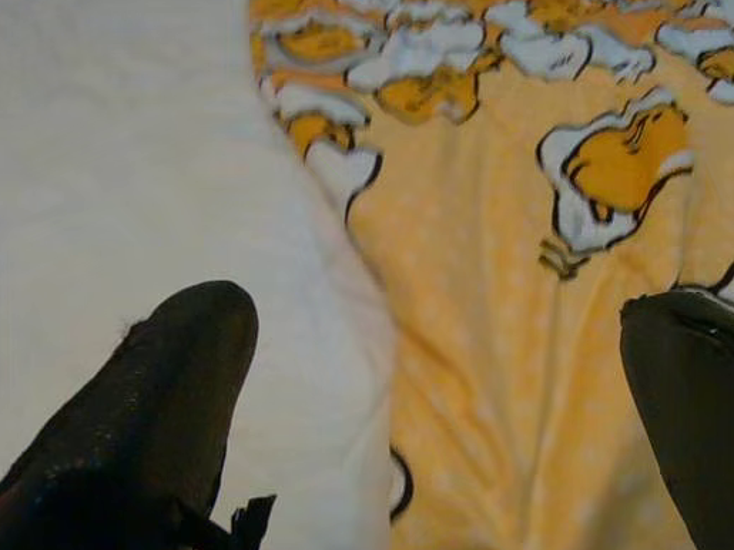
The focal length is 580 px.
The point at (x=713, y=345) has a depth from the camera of 7.4 cm.
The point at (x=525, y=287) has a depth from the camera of 37.4 cm.
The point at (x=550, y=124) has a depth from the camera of 50.7 cm.
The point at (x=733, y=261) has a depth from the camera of 38.7 cm.
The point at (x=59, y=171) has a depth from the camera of 51.9 cm.
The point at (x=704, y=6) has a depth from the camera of 72.9 cm.
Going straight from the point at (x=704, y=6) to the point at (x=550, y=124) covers 41.9 cm.
